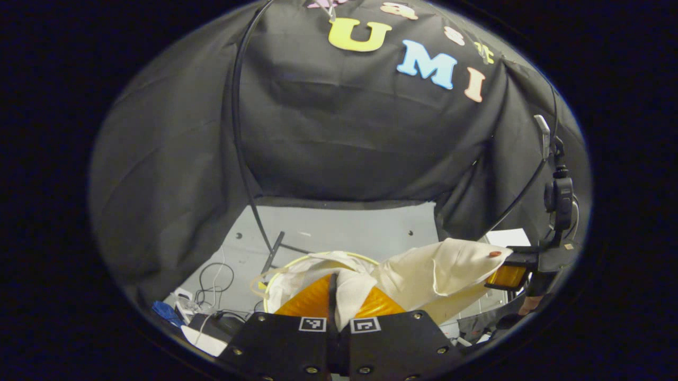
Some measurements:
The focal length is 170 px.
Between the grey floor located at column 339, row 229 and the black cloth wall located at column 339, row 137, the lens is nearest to the black cloth wall.
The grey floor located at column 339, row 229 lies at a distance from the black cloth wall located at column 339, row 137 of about 66 cm.
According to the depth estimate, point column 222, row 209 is 88 cm from the camera.
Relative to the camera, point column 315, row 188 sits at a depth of 116 cm.
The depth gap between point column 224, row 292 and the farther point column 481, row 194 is 22 cm.
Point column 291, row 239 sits 99 cm from the camera.
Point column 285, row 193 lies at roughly 119 cm from the camera.
